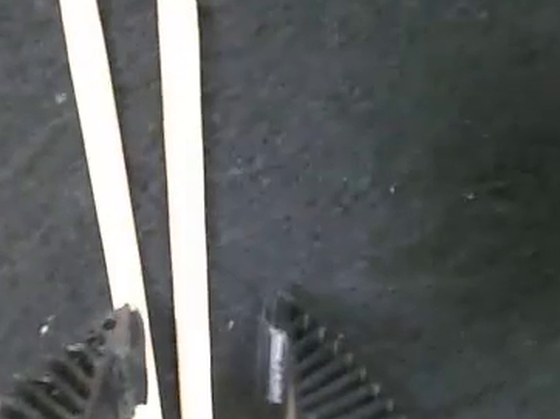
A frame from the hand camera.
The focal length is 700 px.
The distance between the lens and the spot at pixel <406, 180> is 13 centimetres.
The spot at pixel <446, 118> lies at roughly 12 centimetres from the camera.
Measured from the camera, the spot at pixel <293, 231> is 13 centimetres away.
